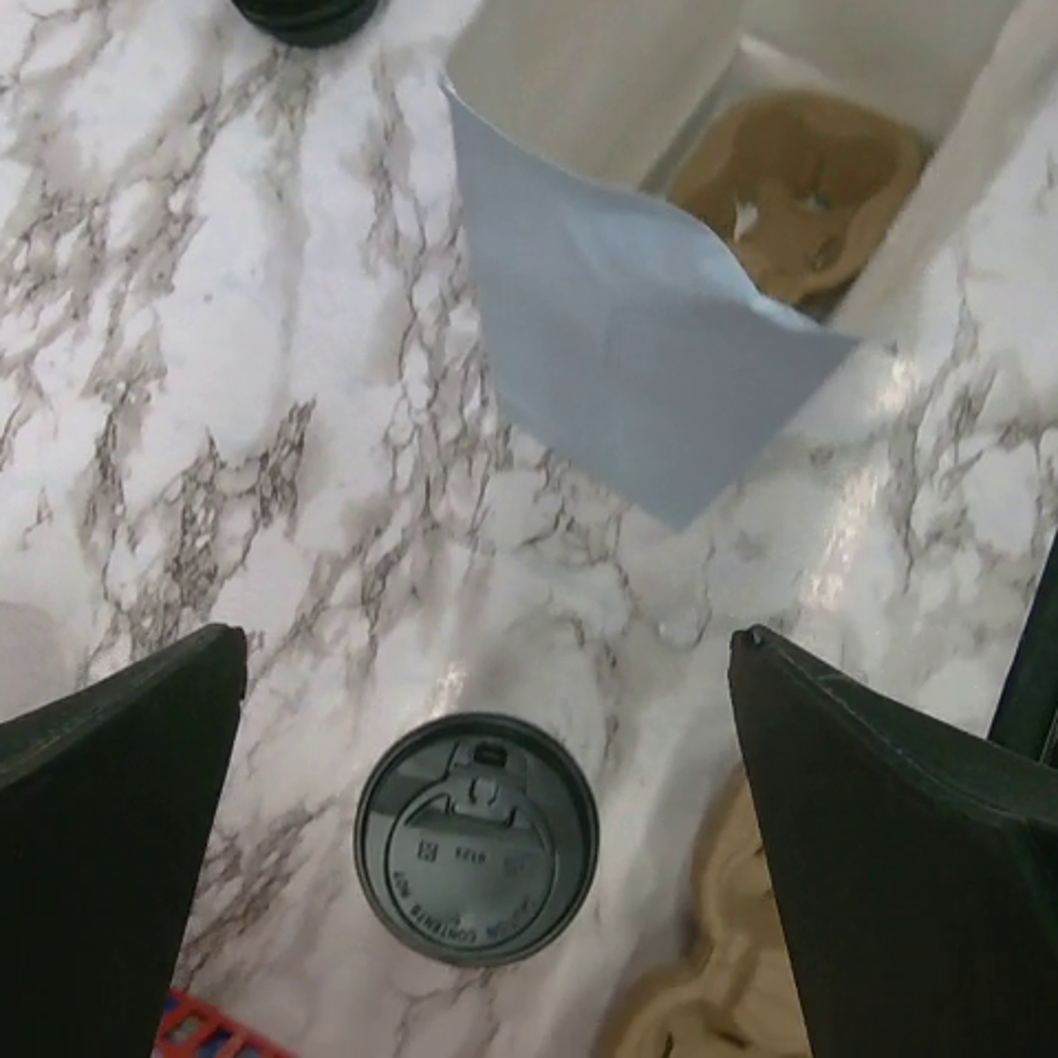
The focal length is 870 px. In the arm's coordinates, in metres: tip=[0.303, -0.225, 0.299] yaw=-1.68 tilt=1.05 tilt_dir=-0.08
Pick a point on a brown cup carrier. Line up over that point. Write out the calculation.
Brown cup carrier: at (807, 164)
Where the gripper would land: (539, 677)
Error right in the picture: about 0.140 m
Error up in the picture: about 0.256 m
Picture right, in the arm's axes = (cos(yaw), sin(yaw)) = (cos(-1.68), sin(-1.68)) = (-0.109, -0.994)
Picture up, in the arm's axes = (-sin(yaw), cos(yaw)) = (0.994, -0.109)
Move = error right * picture right + error up * picture up = 0.140 * (-0.109, -0.994) + 0.256 * (0.994, -0.109) = (0.239, -0.167) m
Target = tip + move = (0.303, -0.225) + (0.239, -0.167) = (0.542, -0.392) m
Distance to move = sqrt(0.239^2 + (-0.167)^2) = 0.292 m
Lined up before moving (within 0.02 m)? 0.292 >= 0.02, so no
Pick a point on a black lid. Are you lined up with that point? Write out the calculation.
Black lid: at (479, 821)
Where the gripper would land: (539, 677)
Error right in the picture: about -0.018 m
Error up in the picture: about -0.052 m
Picture right, in the arm's axes = (cos(yaw), sin(yaw)) = (cos(-1.68), sin(-1.68)) = (-0.109, -0.994)
Picture up, in the arm's axes = (-sin(yaw), cos(yaw)) = (0.994, -0.109)
Move = error right * picture right + error up * picture up = -0.018 * (-0.109, -0.994) + (-0.052) * (0.994, -0.109) = (-0.050, 0.024) m
Target = tip + move = (0.303, -0.225) + (-0.050, 0.024) = (0.253, -0.201) m
Distance to move = sqrt((-0.050)^2 + 0.024^2) = 0.055 m
Lined up (within 0.02 m)? 0.055 >= 0.02, so no
